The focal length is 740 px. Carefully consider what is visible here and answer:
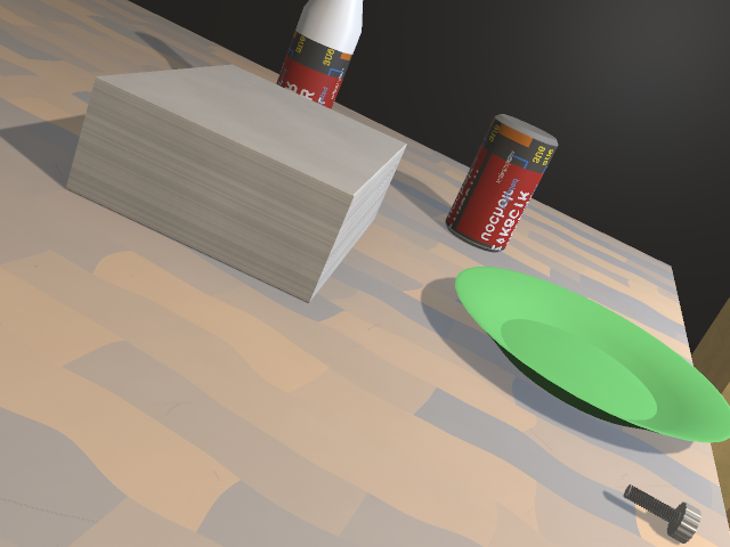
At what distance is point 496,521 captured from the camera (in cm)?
33.1

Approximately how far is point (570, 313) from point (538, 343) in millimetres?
79

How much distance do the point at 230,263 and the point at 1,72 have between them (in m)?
0.321

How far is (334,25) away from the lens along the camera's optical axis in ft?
2.264

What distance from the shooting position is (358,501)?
11.99 inches

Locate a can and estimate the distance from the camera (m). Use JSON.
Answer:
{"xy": [500, 182], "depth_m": 0.692}

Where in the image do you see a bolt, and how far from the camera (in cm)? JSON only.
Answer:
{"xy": [675, 517], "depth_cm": 37.5}

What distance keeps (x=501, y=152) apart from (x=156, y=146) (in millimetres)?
352

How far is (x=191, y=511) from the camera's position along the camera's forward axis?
26.3cm

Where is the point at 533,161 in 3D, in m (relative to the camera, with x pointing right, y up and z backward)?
(0.156, 0.104, -0.685)

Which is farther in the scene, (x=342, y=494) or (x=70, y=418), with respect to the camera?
(x=342, y=494)

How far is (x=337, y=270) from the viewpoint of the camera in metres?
0.522

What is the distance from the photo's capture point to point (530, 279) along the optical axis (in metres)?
0.612

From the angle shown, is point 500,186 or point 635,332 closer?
point 635,332

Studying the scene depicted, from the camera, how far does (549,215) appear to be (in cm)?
100.7

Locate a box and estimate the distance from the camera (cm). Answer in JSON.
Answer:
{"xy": [235, 170], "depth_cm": 43.8}

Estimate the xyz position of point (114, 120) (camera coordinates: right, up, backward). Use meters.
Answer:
(-0.150, 0.092, -0.443)

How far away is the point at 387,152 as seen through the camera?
22.61 inches

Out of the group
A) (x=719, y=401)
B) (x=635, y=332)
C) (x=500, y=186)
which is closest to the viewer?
(x=719, y=401)

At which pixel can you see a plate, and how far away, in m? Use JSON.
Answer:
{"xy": [593, 356], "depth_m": 0.563}

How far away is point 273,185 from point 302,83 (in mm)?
303
